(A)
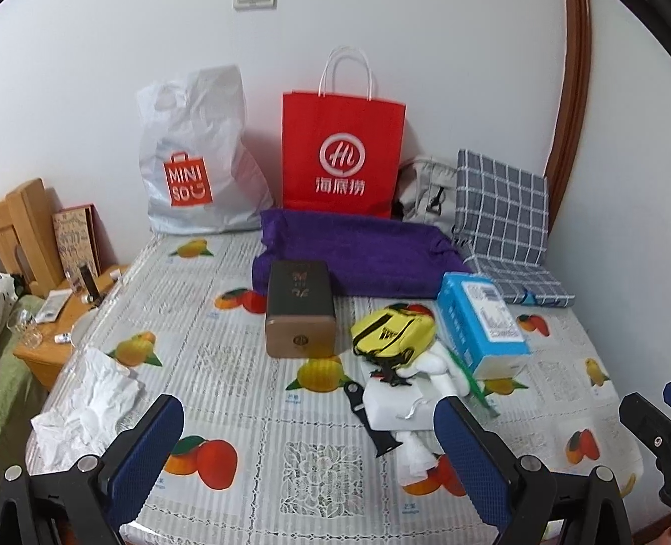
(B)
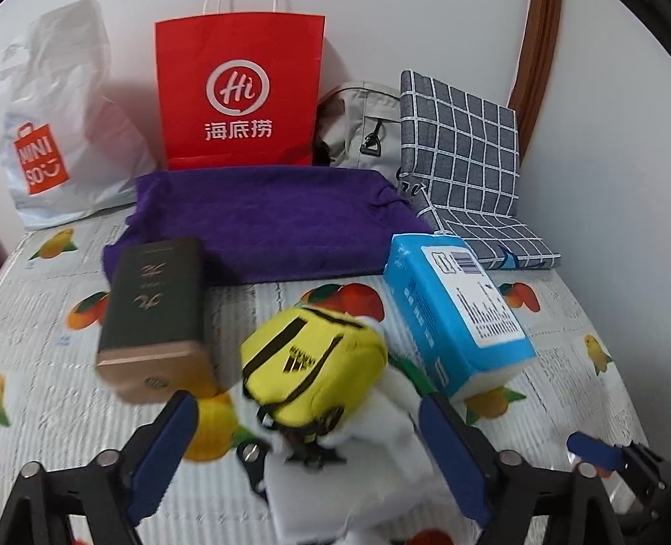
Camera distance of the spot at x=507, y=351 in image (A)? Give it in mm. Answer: I'd estimate 331 mm.
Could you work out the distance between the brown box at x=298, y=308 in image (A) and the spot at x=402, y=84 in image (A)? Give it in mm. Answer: ~565 mm
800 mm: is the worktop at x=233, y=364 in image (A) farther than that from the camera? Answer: nope
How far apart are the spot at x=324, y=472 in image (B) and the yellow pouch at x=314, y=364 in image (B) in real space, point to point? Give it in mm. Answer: They're about 59 mm apart.
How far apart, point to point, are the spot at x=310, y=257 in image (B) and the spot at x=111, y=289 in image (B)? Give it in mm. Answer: It's about 181 mm.
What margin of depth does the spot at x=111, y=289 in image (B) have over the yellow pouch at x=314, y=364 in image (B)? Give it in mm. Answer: The spot at x=111, y=289 in image (B) is farther by 34 mm.
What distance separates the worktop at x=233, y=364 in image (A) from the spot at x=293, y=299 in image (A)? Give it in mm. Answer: Straight line: 107 mm.
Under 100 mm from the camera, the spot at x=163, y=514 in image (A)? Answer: nope
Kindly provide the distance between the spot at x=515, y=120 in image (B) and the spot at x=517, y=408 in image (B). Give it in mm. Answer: I'd say 509 mm.
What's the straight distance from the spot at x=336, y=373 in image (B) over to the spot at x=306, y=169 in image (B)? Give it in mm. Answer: The distance is about 369 mm.
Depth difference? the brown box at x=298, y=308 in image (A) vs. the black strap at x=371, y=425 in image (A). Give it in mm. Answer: Around 73 mm deeper.
